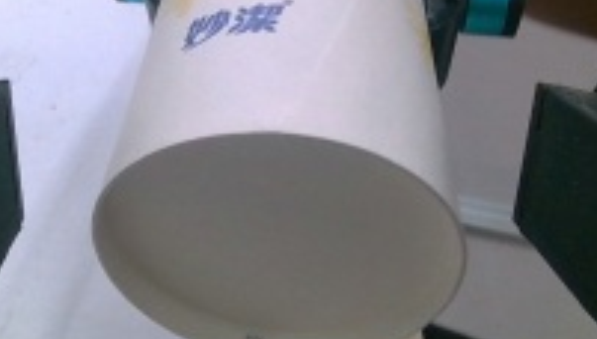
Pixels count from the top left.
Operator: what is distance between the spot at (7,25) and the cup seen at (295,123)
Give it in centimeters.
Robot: Roughly 38cm
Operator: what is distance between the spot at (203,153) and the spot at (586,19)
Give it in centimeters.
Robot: Roughly 29cm
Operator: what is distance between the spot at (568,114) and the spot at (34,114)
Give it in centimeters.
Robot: Roughly 29cm
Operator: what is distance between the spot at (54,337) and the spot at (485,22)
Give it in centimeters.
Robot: Roughly 17cm
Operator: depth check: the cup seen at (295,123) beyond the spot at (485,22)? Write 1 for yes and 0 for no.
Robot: 0
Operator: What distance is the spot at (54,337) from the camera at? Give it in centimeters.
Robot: Roughly 22cm
